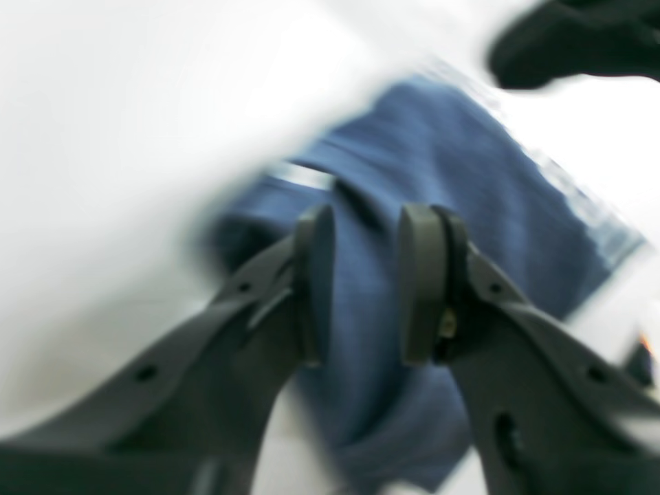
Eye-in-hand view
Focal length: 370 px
[INFO] sensor-to-spot at pixel (39, 234) distance (m): 0.193
[INFO] the spot at pixel (17, 25) z distance from camera (m): 0.211
[INFO] straight-line distance the spot at pixel (234, 172) to the spot at pixel (157, 56) (m): 0.079
[INFO] camera-to-spot at pixel (234, 172) distance (m): 0.216
[INFO] sensor-to-spot at pixel (126, 112) distance (m): 0.213
[INFO] the spot at pixel (56, 216) depth (from camera) (m): 0.196
[INFO] depth to the spot at pixel (157, 56) (m): 0.223
[INFO] dist the spot at pixel (126, 112) to the spot at pixel (21, 341) (m): 0.122
